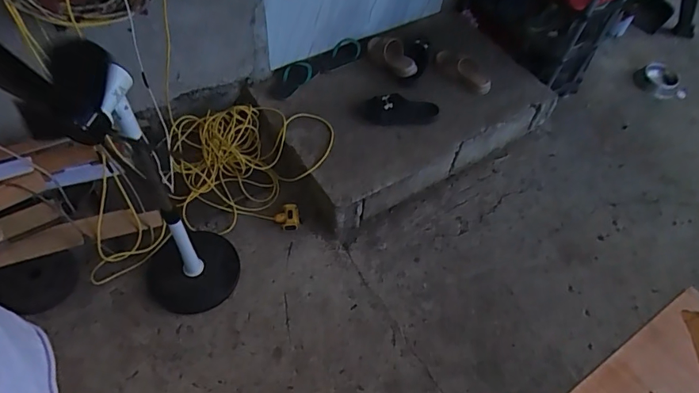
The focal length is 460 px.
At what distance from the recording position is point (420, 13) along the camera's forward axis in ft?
6.008

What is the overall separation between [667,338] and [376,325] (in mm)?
896

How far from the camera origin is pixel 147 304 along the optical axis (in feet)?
4.648

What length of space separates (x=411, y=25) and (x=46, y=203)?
4.594 feet

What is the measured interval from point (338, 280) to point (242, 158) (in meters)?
0.576

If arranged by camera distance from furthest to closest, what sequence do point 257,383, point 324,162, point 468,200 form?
point 468,200, point 324,162, point 257,383

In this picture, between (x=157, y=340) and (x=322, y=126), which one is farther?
(x=322, y=126)

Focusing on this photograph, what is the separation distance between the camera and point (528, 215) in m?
1.666

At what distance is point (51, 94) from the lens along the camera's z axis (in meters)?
0.738

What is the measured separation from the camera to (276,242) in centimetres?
157.0

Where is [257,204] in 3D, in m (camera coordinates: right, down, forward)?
(-0.324, 0.027, 1.634)

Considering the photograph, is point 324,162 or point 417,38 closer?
point 324,162

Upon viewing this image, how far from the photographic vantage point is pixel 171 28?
150.3 cm

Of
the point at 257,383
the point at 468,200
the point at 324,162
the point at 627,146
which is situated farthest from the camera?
the point at 627,146

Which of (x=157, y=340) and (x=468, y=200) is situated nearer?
(x=157, y=340)

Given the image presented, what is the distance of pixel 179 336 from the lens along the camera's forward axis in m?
1.372

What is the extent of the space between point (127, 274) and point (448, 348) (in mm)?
1021

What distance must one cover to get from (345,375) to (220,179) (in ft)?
2.666

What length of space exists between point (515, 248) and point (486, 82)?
0.600 m

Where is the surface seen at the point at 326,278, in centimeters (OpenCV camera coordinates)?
(-7.6, 26.7, 150.5)

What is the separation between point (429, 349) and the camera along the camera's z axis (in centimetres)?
139.2

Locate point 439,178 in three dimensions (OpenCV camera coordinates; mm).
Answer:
(327, -65, 1677)

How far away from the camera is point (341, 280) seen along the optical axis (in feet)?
4.922
